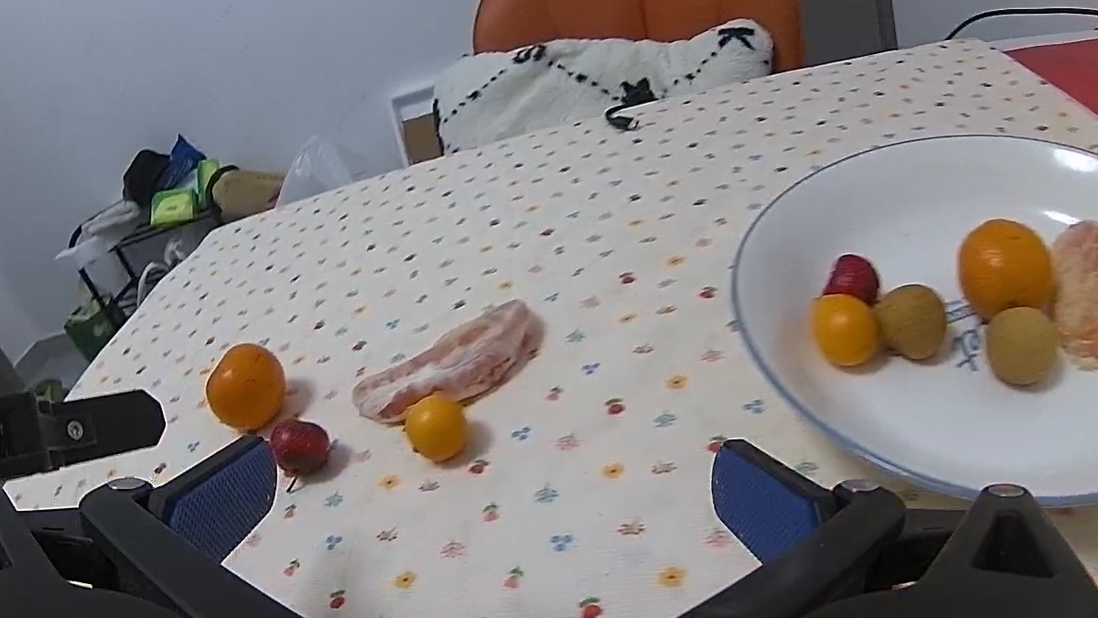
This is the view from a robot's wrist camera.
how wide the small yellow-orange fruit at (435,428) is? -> 2.4 centimetres
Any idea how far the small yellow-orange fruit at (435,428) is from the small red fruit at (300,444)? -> 5.9 centimetres
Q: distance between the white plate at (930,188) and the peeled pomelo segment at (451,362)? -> 22.5 centimetres
